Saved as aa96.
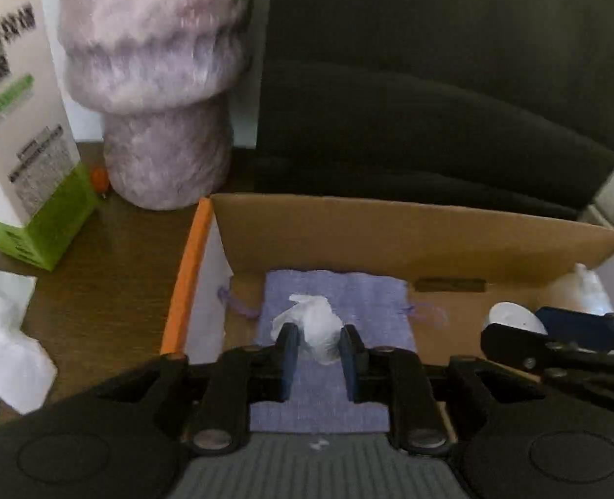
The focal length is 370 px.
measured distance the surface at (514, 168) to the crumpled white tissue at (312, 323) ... 17.3 cm.
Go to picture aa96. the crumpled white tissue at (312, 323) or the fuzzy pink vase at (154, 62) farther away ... The fuzzy pink vase.
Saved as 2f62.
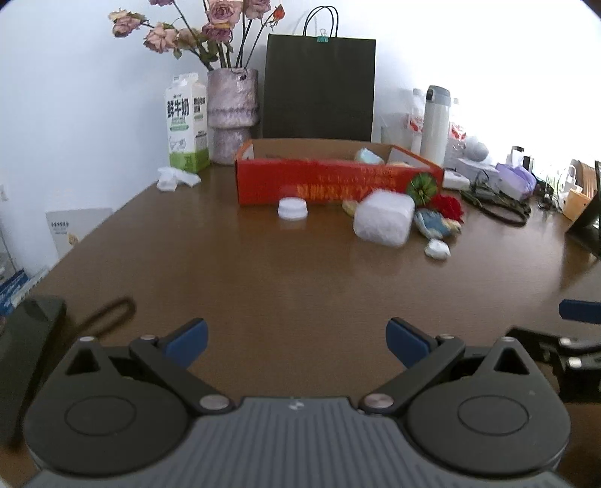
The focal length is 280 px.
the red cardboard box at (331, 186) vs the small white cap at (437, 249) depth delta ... 10.2 cm.
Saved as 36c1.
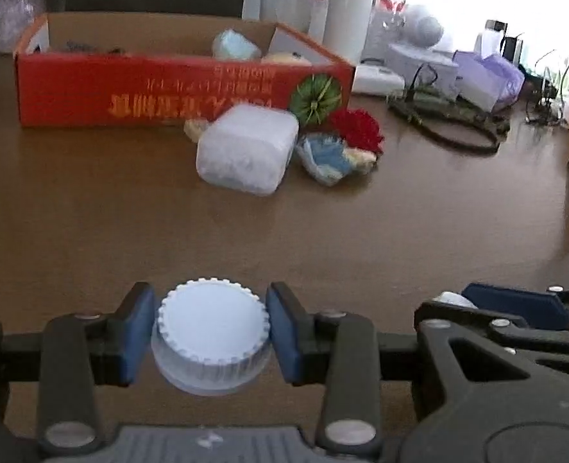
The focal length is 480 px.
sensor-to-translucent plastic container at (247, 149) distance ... 34.4 cm.
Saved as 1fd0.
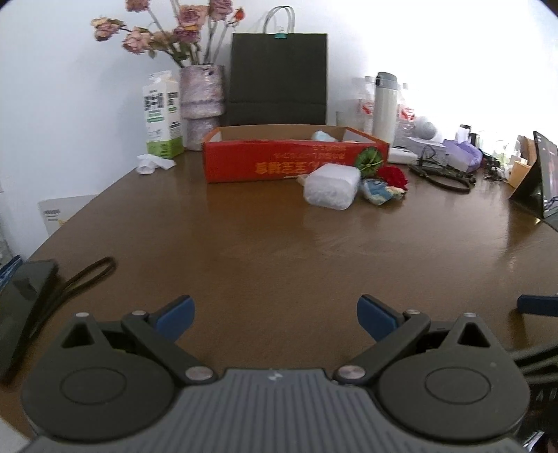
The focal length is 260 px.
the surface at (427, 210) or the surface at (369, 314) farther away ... The surface at (427, 210).
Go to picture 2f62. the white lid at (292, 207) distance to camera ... 37.2 cm.
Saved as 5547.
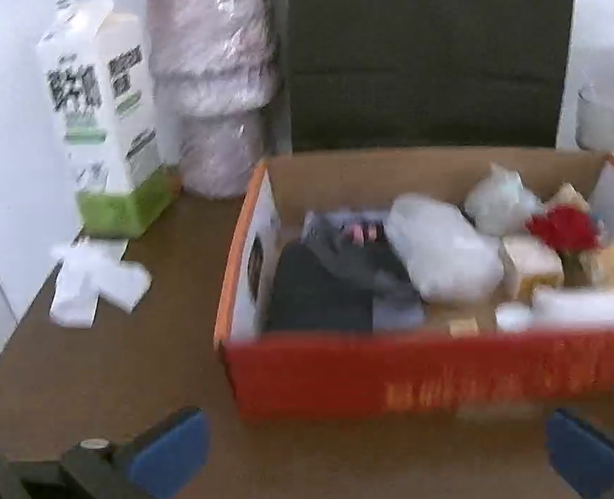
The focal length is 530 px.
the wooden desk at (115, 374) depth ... 35.7 cm.
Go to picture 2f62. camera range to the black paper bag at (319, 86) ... 55.4 cm.
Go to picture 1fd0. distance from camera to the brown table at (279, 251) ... 26.0 cm.
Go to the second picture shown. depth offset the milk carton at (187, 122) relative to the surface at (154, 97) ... -12.0 cm.
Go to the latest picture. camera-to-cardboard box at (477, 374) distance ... 27.9 cm.
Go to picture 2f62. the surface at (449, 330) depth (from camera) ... 20.2 cm.
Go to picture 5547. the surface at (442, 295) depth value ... 36.6 cm.
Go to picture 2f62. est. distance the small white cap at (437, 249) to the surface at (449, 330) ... 12.2 cm.
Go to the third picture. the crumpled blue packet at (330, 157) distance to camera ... 39.9 cm.
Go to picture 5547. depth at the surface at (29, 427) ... 32.1 cm.
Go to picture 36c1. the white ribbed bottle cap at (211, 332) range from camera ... 12.6 cm.
